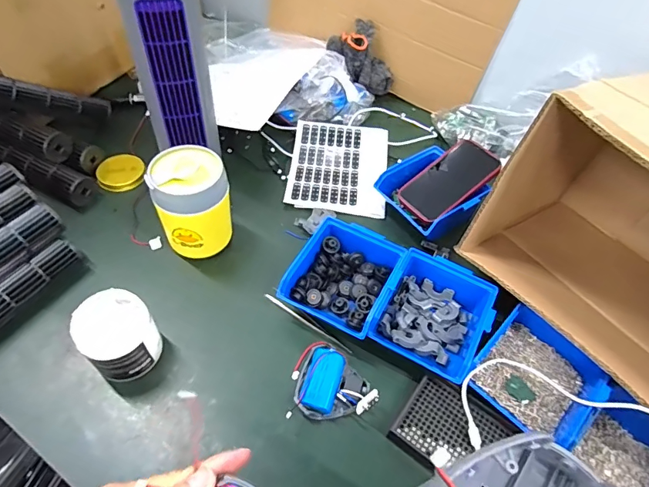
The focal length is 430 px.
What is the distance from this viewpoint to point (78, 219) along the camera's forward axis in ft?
2.058

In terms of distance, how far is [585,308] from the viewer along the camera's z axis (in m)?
0.558

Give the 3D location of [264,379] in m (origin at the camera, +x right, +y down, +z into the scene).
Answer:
(-0.069, 0.158, 0.500)

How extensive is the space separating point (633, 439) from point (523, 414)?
12.8 centimetres

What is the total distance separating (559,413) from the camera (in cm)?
47.4

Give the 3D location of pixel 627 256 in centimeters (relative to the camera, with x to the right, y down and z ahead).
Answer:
(45.5, 2.0, 64.6)

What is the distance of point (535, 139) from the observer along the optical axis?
1.452 feet

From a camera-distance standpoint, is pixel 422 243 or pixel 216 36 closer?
pixel 422 243

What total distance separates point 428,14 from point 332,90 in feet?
0.712

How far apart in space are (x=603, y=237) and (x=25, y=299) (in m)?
0.811

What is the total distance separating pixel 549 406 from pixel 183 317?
1.448ft

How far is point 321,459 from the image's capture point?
0.451 metres

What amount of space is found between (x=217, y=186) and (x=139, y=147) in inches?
12.36

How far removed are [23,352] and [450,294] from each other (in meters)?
0.514

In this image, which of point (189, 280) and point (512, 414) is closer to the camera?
point (512, 414)

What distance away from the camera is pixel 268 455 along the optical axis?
0.451m

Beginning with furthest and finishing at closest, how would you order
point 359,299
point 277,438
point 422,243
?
point 422,243 > point 359,299 > point 277,438

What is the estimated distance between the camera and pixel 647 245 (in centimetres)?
62.8

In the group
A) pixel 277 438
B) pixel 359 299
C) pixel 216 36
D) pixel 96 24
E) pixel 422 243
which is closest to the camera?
pixel 277 438

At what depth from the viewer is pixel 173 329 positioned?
0.525 m

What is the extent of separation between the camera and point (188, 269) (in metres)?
0.582

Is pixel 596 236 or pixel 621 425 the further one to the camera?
pixel 596 236

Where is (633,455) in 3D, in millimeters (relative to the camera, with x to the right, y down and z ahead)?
(335, 230, 466)
